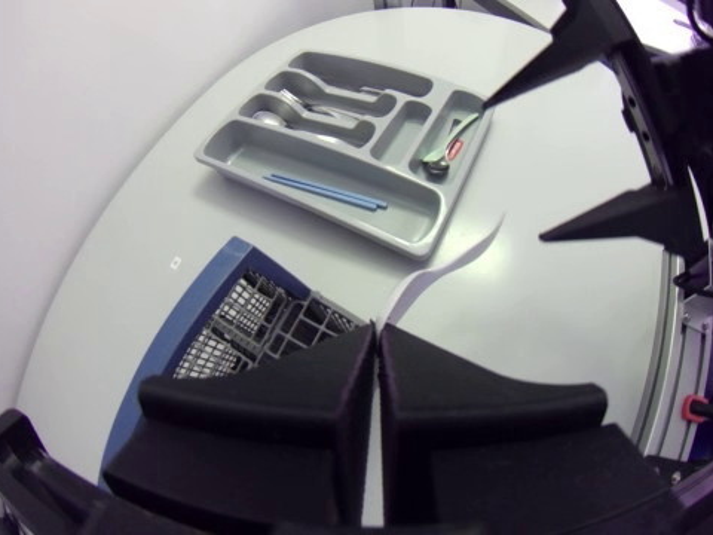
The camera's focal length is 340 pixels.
Depth of the thin blue stick seen at [330, 189] from the viewer in m? Return JSON.
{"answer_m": 0.43}
Camera-to-spot at [443, 60] range in m? Return JSON.
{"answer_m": 0.53}
Is the camera more than 0.87 m away from the dark utensil seen at [440, 153]? Return JSON.
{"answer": false}
Of the spot at [100, 284] and the spot at [177, 150], which one is farther from the camera? Return JSON.
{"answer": "spot at [177, 150]"}
which one closer to camera, the spot at [473, 20] or the spot at [339, 162]? Return JSON.
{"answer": "spot at [339, 162]"}
How far away does the spot at [121, 58] sit from the point where this was shot in m? Return JSON.
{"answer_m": 0.40}
